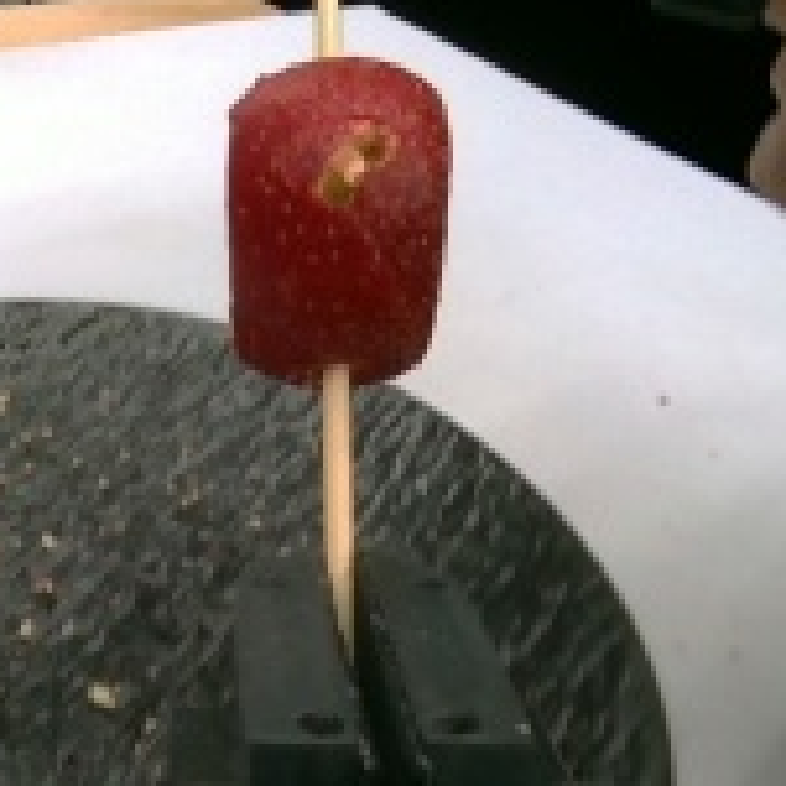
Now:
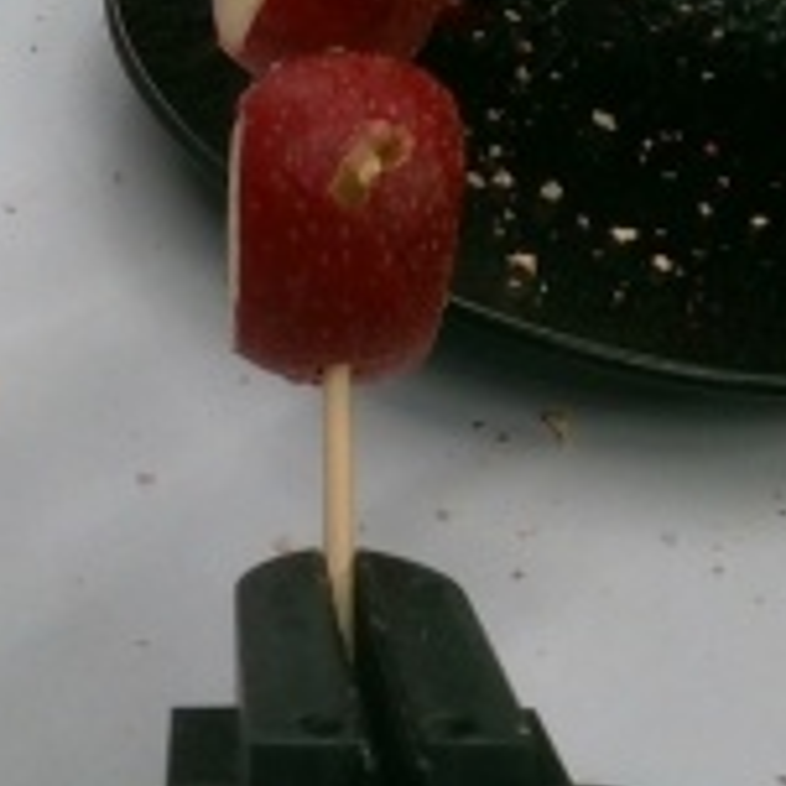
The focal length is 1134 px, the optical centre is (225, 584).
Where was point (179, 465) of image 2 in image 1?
out of view
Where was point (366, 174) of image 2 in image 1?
moved
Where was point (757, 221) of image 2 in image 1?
out of view
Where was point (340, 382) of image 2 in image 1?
moved
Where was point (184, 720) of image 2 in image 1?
on the gripper
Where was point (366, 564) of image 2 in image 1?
on the gripper
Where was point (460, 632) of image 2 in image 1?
on the gripper
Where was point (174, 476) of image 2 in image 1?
out of view
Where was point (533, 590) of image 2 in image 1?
out of view
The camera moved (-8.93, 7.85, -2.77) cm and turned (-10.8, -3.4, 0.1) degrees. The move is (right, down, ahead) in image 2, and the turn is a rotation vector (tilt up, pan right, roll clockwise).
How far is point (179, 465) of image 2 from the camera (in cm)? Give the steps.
In image 1: out of view, so can't triangulate
Depth ~ 17.8 cm
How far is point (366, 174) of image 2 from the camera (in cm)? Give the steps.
In image 1: it moved, so can't triangulate
Depth ~ 9.1 cm
